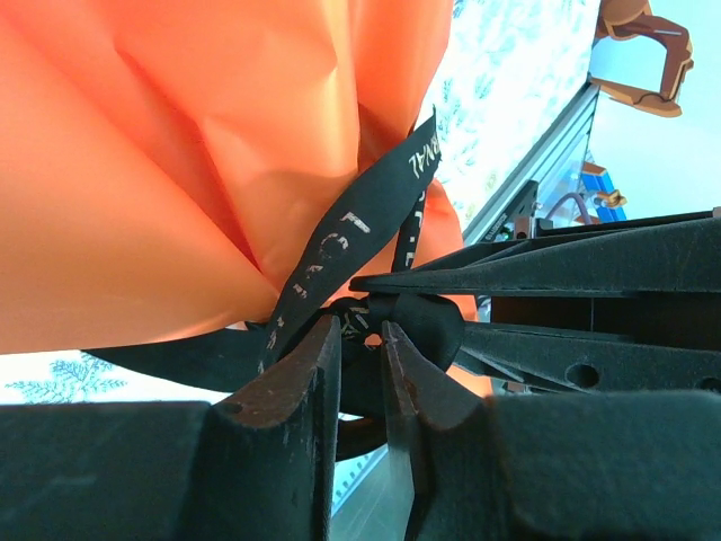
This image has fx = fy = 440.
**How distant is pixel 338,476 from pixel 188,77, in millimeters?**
Roughly 400 mm.

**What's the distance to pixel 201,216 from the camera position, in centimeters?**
Roughly 13.2 cm.

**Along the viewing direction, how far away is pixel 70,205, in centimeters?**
Roughly 10.5 cm.

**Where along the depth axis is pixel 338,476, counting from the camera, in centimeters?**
Roughly 43.0 cm.

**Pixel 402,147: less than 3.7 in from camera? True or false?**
False.

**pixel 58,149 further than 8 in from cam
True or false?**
False.

